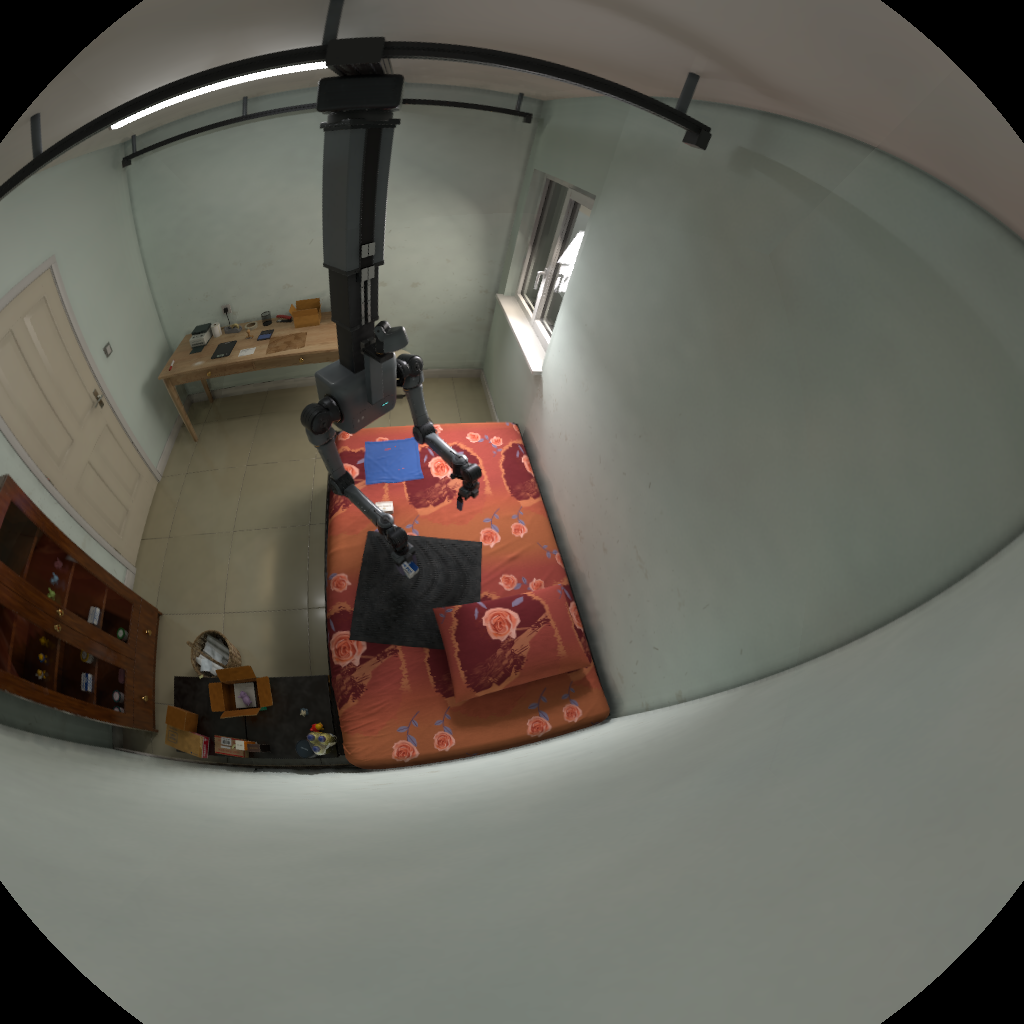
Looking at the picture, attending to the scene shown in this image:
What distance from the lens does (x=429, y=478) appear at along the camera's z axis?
81.20 inches

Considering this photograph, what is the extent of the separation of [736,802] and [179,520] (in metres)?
3.269

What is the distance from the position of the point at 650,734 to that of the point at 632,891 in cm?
70.2

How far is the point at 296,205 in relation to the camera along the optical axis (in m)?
1.726

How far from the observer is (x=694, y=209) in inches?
32.40

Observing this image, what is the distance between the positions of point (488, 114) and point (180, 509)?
11.745 feet

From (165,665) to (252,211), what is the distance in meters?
3.096

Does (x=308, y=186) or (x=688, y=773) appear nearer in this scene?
(x=688, y=773)

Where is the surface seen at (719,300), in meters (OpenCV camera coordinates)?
(0.589, -0.601, 0.852)

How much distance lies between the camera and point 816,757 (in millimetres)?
187

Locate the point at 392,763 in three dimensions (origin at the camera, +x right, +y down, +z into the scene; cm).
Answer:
(-47.3, 99.6, 122.7)

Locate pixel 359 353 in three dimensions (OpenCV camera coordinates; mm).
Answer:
(-565, -587, 1248)

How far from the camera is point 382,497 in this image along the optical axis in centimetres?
193.1

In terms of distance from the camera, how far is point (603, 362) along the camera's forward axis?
4.923 ft

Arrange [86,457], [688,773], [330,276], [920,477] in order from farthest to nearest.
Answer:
[86,457]
[330,276]
[920,477]
[688,773]

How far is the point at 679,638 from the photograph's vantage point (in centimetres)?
118.0

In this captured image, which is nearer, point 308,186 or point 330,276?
point 330,276

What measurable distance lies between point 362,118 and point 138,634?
2647 millimetres

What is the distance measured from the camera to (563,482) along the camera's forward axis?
2012 millimetres

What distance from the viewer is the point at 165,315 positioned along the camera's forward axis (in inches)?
75.33

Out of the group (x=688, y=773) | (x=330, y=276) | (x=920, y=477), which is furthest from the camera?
(x=330, y=276)

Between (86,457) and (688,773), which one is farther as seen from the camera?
(86,457)

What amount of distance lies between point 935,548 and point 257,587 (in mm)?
2936
